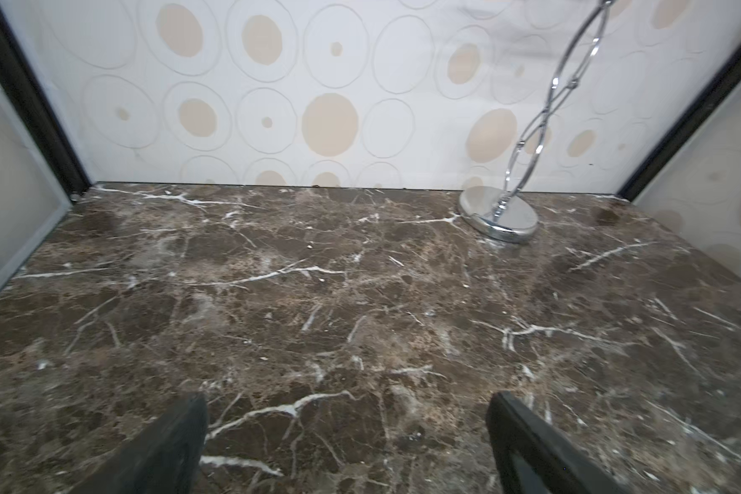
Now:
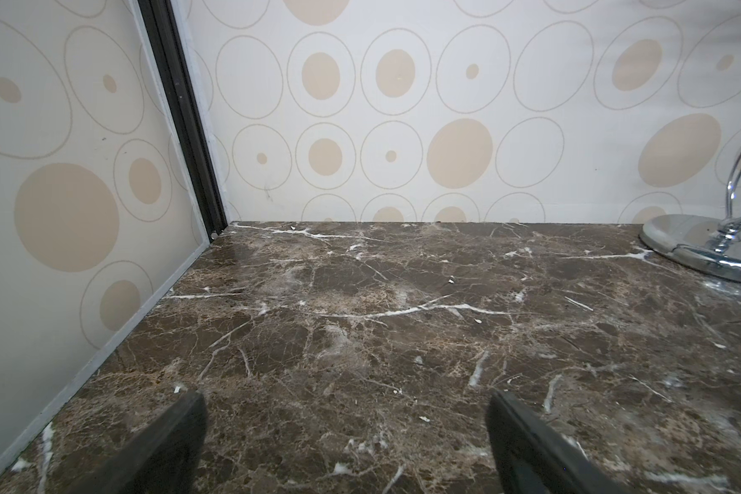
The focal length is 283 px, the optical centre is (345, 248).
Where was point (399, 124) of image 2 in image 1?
[272, 92]
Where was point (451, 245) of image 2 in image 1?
[318, 212]
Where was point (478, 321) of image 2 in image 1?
[321, 280]
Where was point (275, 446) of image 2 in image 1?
[141, 396]
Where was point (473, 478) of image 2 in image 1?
[288, 391]
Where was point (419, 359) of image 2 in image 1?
[269, 315]
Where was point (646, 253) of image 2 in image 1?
[455, 218]
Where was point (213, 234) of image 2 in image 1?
[73, 195]
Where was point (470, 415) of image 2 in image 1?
[297, 351]
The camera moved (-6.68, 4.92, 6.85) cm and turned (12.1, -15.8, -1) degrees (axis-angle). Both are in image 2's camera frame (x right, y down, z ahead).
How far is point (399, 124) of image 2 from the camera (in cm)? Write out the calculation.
In image 1: (272, 92)
Lens distortion: small, but non-square pixels can throw off triangulation
Depth by eye: about 45.1 cm
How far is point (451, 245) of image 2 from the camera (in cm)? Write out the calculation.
In image 1: (318, 212)
Lens distortion: small
With the camera's turn undone = (318, 212) rotated by (-12.1, 15.8, 1) degrees = (397, 273)
Disparity in x = 397 - 451 = -54 px
Pixels from centre = 397 - 345 = 52 px
Depth = (focal length * move right - pixels from centre * move ahead) / disparity = (283 * (-6.68) - 52 * 6.85) / (-54) = (-1890.44 - 356.2) / (-54) = -2246.64 / (-54) = 41.6 cm
